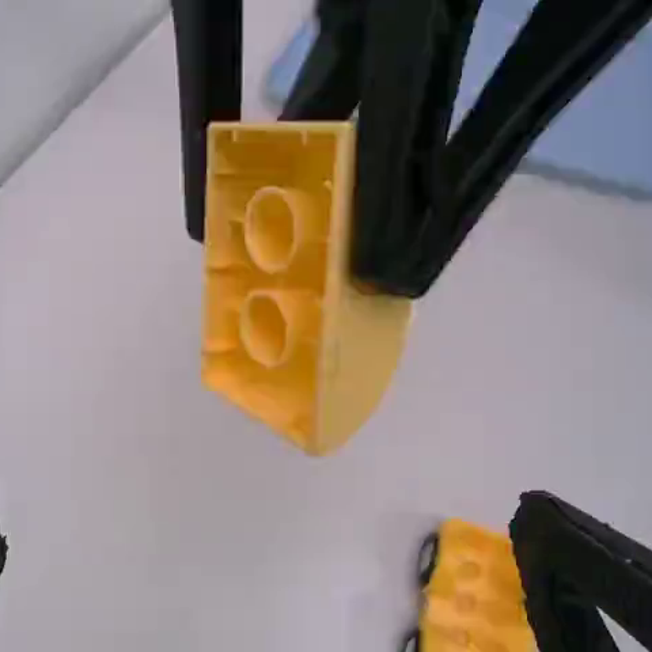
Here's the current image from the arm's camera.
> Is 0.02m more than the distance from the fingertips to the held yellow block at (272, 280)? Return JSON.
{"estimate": false}
